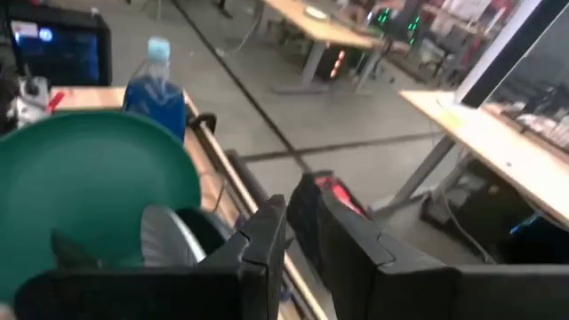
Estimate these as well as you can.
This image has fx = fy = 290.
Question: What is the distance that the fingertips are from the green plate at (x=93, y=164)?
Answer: Around 339 millimetres, I'd say.

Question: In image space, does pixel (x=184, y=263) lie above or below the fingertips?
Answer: Pixel (x=184, y=263) appears below the fingertips in the picture.

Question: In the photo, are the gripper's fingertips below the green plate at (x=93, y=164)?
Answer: Yes.

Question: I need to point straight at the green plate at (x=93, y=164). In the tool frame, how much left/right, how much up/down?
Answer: It's 241 millimetres to the left and 75 millimetres down.

